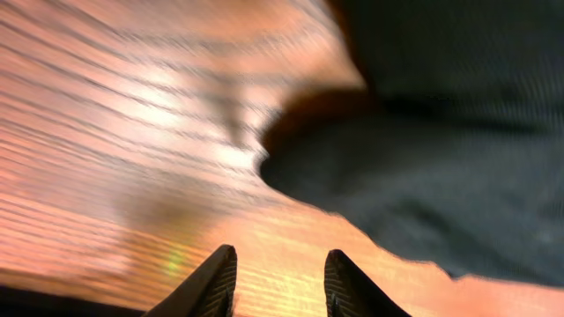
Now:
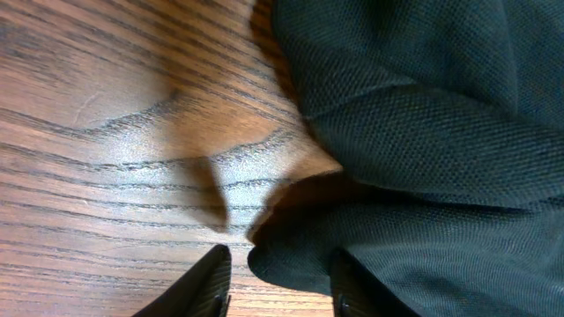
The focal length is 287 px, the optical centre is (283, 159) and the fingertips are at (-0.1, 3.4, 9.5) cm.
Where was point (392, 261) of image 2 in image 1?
[392, 187]
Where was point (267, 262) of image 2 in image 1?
[282, 175]
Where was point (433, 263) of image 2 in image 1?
[431, 192]
